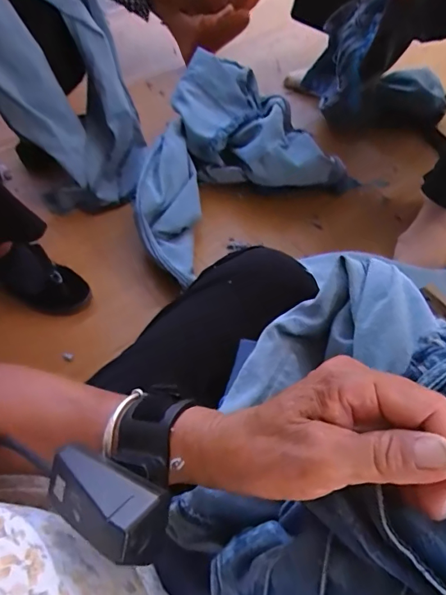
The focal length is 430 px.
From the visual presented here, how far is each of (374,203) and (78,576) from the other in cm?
96.8

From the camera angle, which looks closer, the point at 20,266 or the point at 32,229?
the point at 32,229

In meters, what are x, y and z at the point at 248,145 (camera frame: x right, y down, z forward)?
(0.059, -0.351, 1.005)

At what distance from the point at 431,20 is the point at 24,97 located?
84.1 cm

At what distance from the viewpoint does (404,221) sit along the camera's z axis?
102.2 cm

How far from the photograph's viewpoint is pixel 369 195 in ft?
3.30

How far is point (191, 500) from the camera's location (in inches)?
11.80

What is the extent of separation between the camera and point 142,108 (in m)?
1.53

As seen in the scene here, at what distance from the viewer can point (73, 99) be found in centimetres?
126.8

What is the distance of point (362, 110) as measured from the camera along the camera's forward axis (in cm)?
116.0

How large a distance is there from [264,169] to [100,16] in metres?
0.48

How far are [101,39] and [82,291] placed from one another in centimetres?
57.0

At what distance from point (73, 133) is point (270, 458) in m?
1.03

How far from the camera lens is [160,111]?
1.56 metres

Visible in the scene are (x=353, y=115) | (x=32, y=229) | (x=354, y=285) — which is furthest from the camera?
(x=353, y=115)

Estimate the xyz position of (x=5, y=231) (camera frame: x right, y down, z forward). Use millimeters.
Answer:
(-349, -106, 696)

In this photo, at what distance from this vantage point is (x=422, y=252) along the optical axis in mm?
938

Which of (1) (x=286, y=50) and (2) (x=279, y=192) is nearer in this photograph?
(2) (x=279, y=192)

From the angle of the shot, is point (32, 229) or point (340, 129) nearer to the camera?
point (32, 229)

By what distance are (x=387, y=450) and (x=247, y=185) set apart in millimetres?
952

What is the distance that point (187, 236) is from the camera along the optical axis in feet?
3.09

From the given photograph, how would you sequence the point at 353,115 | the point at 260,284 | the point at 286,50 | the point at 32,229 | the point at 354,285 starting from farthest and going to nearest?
1. the point at 286,50
2. the point at 353,115
3. the point at 32,229
4. the point at 260,284
5. the point at 354,285

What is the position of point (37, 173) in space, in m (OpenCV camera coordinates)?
(-0.489, -0.328, 1.149)
